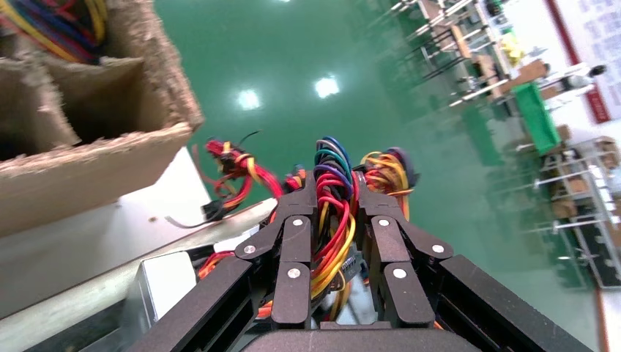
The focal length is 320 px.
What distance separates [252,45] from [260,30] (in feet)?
0.581

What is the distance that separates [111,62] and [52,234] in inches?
10.78

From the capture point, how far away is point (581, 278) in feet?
16.467

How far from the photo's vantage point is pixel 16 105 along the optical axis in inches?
11.08

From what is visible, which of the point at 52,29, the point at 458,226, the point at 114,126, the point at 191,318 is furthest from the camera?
the point at 458,226

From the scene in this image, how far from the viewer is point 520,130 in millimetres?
5233

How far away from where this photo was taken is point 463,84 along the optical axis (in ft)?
13.900

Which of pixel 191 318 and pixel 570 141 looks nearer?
pixel 191 318

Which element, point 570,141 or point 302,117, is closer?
point 302,117

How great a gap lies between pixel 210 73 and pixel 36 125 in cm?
171.3

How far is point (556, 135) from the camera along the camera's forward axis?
4.341 metres

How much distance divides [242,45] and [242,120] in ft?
1.819

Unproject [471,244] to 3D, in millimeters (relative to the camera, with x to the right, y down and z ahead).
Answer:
(1601, 651, 3189)

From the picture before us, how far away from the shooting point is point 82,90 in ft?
1.001

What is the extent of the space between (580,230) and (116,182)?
6114mm

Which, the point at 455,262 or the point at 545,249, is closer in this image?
the point at 455,262

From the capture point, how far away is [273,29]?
230.3cm

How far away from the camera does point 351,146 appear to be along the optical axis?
2.456 metres

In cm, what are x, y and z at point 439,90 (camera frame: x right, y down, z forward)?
(153.0, -107.0, 382.6)

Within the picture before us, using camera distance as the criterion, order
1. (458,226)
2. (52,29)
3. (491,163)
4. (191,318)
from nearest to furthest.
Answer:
1. (191,318)
2. (52,29)
3. (458,226)
4. (491,163)

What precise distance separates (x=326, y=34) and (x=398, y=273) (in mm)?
2904

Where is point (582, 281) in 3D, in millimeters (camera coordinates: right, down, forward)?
(4280, 1609, 5010)

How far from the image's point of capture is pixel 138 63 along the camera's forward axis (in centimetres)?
30.9
